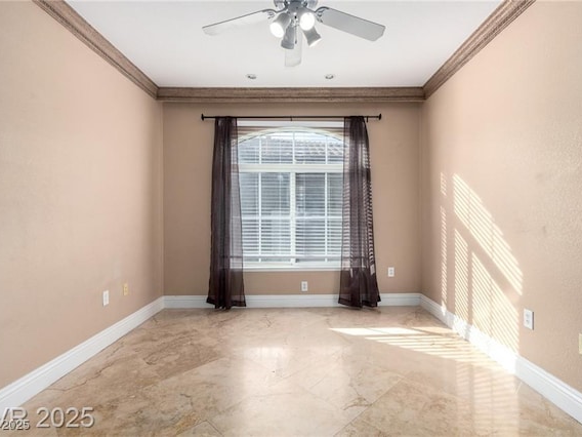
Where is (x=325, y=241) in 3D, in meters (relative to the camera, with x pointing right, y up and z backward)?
(0.44, -0.29, -3.83)

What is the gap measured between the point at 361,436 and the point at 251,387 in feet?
2.56

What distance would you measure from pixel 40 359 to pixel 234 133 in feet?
8.89

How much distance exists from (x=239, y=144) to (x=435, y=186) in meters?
2.36

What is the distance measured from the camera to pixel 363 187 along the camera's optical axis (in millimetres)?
3600

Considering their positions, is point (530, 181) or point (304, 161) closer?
point (530, 181)

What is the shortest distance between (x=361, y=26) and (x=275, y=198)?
2279 mm

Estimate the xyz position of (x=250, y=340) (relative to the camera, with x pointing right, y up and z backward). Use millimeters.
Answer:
(-366, -1107, -2793)

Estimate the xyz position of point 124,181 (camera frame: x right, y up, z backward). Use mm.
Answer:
(-1632, 368, -3043)

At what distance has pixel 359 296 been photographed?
3586 mm

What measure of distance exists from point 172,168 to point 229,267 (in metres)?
1.38

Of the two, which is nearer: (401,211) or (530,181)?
(530,181)

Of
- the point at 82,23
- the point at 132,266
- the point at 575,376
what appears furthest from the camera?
the point at 132,266

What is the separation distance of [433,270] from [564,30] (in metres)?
2.38

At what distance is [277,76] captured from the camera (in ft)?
10.7

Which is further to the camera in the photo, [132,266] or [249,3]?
[132,266]

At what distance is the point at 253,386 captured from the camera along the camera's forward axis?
6.70ft

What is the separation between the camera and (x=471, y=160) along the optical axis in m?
2.67

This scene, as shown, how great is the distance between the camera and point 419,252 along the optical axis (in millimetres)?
3729

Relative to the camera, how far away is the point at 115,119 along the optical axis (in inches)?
113

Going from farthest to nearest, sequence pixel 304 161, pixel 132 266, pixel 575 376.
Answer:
pixel 304 161, pixel 132 266, pixel 575 376

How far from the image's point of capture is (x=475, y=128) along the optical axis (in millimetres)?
2601

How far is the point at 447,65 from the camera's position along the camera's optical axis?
115 inches
